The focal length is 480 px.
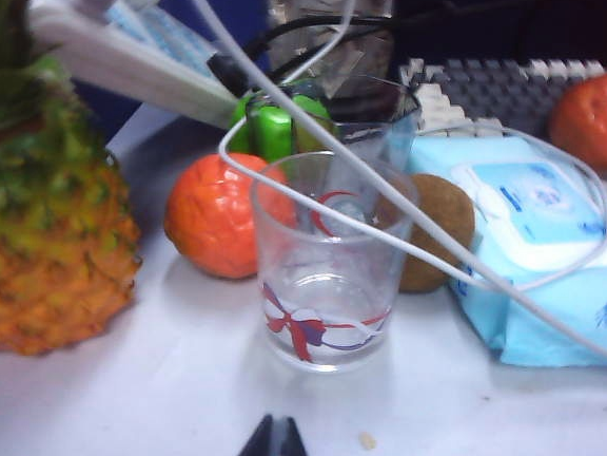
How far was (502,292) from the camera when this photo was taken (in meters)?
0.231

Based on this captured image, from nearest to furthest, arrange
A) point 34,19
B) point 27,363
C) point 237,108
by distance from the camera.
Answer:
point 34,19
point 27,363
point 237,108

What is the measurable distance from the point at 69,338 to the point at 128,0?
0.224m

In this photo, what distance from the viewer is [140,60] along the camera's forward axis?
0.286 m

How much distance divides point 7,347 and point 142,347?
71mm

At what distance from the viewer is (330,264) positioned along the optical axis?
0.682 feet

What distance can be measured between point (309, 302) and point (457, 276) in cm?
7.4

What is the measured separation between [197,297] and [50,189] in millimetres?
110

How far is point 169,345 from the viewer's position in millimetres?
266

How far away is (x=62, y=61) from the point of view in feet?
0.814

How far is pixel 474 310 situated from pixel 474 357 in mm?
25

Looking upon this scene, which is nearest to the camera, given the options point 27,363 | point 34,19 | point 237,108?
point 34,19

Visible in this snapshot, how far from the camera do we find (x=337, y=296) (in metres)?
0.218

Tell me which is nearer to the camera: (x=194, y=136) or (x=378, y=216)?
(x=378, y=216)

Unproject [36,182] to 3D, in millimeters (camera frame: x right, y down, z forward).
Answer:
(-112, -19, 208)

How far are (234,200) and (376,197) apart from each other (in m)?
0.080

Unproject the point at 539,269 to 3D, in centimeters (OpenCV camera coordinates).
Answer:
(12.4, 2.2, 24.8)

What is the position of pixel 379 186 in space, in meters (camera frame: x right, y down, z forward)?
(0.034, -0.018, 0.210)

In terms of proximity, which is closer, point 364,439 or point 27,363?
point 364,439

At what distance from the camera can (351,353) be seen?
241 mm

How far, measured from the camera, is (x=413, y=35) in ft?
1.693

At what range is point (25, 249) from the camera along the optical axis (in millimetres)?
213

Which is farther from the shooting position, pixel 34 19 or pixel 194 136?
pixel 194 136
